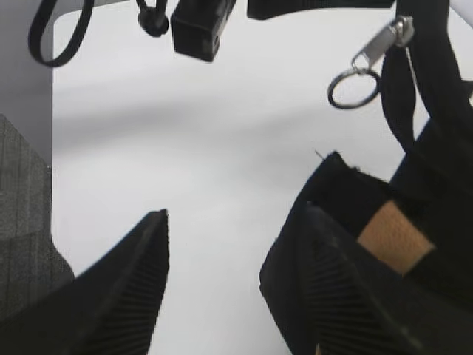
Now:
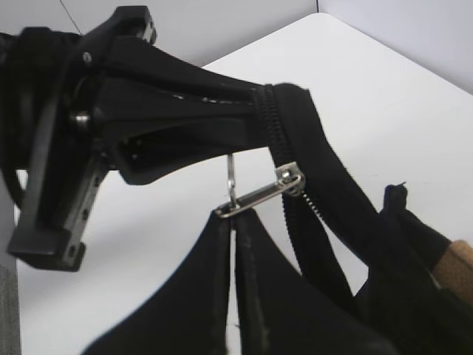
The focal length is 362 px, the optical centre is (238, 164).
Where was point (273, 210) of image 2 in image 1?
[313, 120]
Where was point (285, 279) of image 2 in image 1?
on the gripper
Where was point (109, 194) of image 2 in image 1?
[164, 73]
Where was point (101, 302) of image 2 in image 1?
[149, 157]
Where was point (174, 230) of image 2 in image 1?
[222, 116]
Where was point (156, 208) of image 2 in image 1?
[207, 94]
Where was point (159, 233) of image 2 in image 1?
[207, 115]
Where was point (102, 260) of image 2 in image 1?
[153, 125]
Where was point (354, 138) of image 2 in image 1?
hidden
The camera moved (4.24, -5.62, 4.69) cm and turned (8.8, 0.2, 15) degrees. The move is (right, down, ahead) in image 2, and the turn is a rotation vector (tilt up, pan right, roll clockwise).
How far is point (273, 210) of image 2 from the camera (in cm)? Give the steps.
Match in image 1: (313, 120)
Lens distortion: small
Without the rotation = (313, 120) rotated by (-8.8, -0.2, -15) degrees = (304, 158)
Parallax in y = 158 - 210 = -52 px
Pixels from centre = 158 - 164 = -6 px
Depth = (focal length * move down - pixels from centre * move ahead) / parallax = (362 * (-5.62) - (-6) * 4.69) / (-52) = (-2034.44 - (-28.14)) / (-52) = -2006.3 / (-52) = 38.6 cm
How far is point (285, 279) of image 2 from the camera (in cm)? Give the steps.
Match in image 1: it moves with the camera, so can't triangulate
Depth by eye: about 7.8 cm
